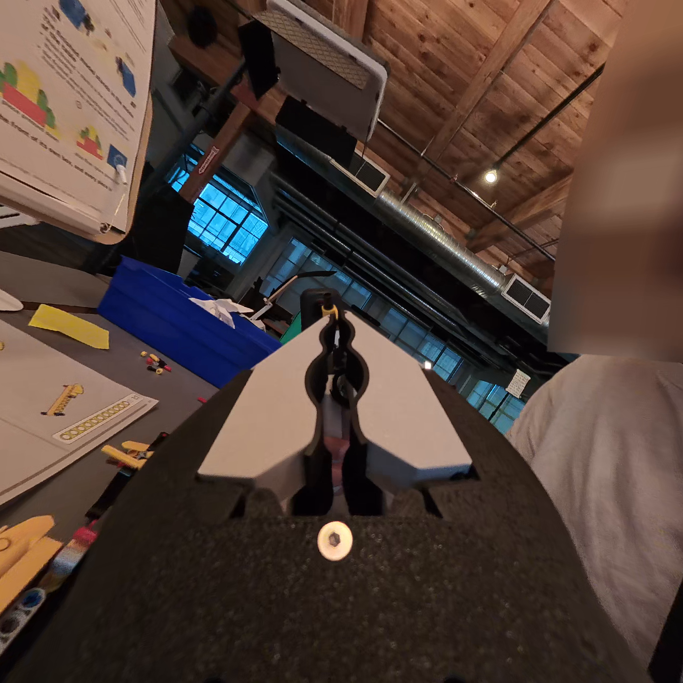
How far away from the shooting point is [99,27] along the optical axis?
30.3 cm

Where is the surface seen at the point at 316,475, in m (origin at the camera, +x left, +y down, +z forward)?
(0.007, 0.036, 0.077)

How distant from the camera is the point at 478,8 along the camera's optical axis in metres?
2.060

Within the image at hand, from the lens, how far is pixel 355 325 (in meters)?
0.119

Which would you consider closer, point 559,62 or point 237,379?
point 237,379

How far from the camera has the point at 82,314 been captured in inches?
16.98

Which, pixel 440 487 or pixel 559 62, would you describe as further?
pixel 559 62

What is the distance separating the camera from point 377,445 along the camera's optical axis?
0.230 feet

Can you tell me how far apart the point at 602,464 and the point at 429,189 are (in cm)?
447.8

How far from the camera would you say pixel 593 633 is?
0.138 feet

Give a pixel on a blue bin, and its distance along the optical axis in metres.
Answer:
(173,318), 0.470 metres

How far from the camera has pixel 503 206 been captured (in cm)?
355.0

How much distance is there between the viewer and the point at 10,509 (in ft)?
0.521

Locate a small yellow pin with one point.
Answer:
[326, 310]

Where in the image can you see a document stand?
[66,111]

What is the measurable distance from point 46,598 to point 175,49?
18.984 ft

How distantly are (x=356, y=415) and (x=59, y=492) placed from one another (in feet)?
0.736

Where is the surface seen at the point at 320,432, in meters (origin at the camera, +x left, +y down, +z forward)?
(0.005, 0.023, 0.074)

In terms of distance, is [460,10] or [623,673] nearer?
[623,673]

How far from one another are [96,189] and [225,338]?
0.242 m
